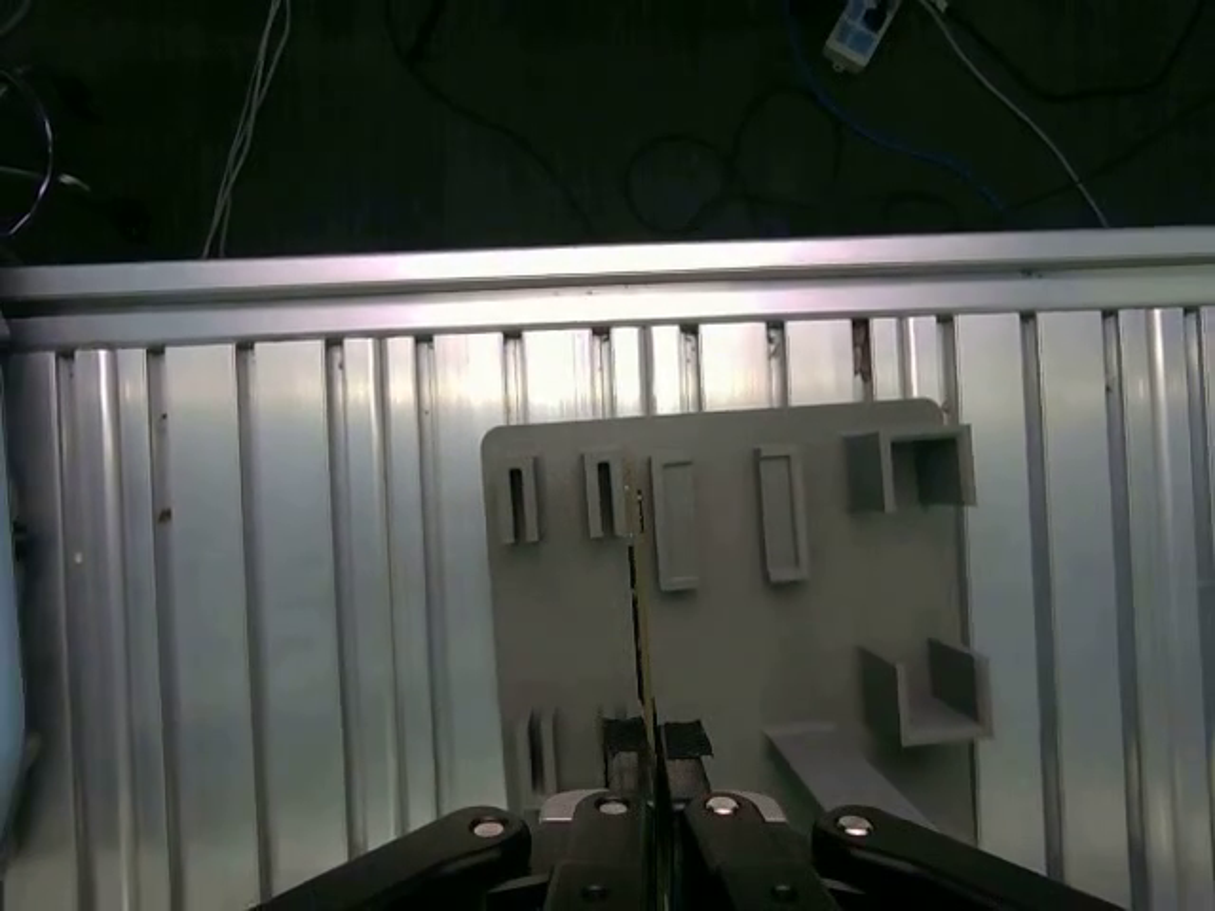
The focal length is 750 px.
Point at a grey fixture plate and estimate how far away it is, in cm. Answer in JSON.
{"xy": [779, 579], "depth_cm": 32.2}
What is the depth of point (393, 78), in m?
1.182
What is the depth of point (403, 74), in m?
1.182
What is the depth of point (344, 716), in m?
0.334
